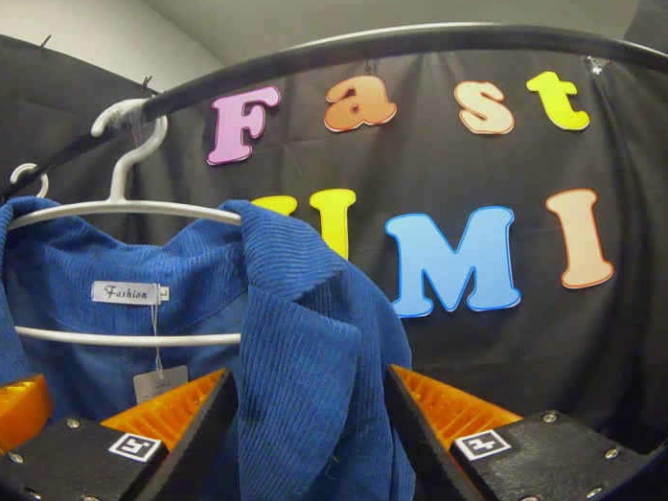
What distance is the spot at (149, 48) from the camera at?
=> 147.8 cm
Report the depth value at the spot at (181, 64).
=> 182.1 cm
Looking at this photo, would you say the spot at (172, 236) is nearer to the camera than the spot at (177, 28)? (yes/no)
=> Yes
Along the viewing direction, how far away is the spot at (151, 159)?
=> 93.8 cm
camera to the spot at (323, 247) longer than camera to the spot at (425, 217)? (yes/no)
=> No
How far is the spot at (149, 48) located from the spot at (151, 159)?
=> 157.7 cm
Between the spot at (172, 236) and the spot at (181, 64), what's the distance?
=> 203.8 cm
